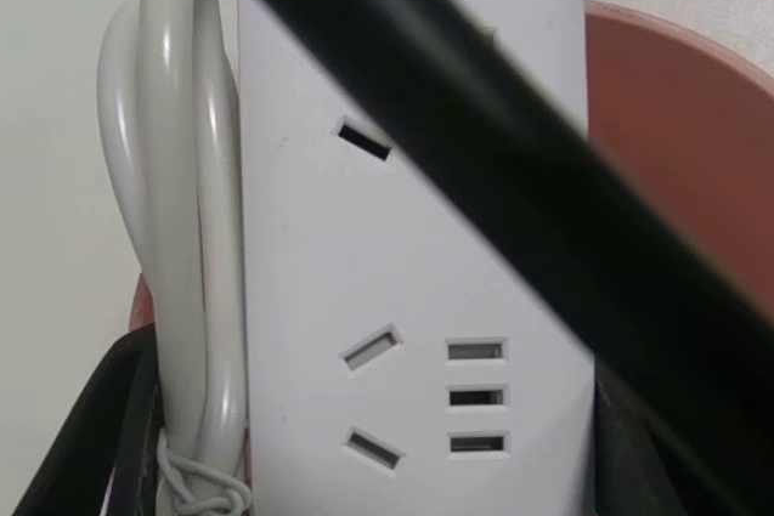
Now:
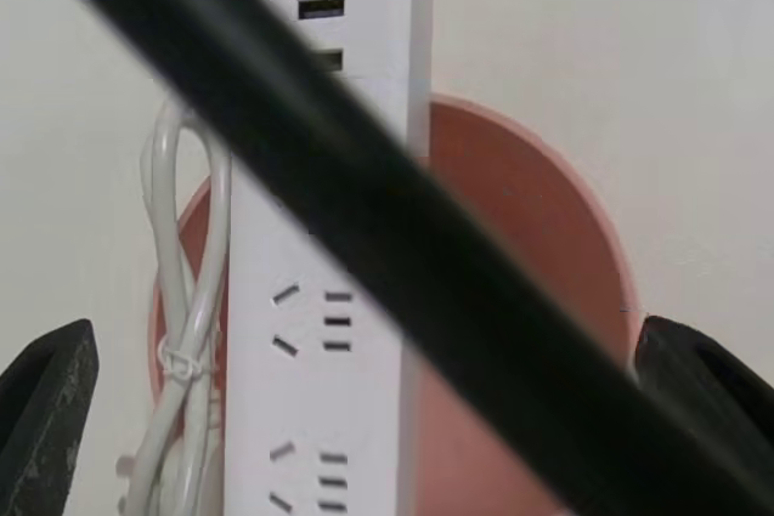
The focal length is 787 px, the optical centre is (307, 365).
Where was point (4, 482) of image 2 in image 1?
on the gripper
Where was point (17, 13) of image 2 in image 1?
out of view
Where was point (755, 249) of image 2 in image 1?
out of view
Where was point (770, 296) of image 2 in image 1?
out of view
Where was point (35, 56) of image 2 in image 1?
out of view
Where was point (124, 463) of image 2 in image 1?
out of view
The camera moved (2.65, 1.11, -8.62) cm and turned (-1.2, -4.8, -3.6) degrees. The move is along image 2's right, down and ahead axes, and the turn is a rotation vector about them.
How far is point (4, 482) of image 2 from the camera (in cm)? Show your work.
Same point in image 1: it moves with the camera, so can't triangulate
Estimated depth ~ 8.5 cm
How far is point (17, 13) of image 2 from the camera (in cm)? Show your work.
Same point in image 1: out of view, so can't triangulate
Estimated depth ~ 36.5 cm
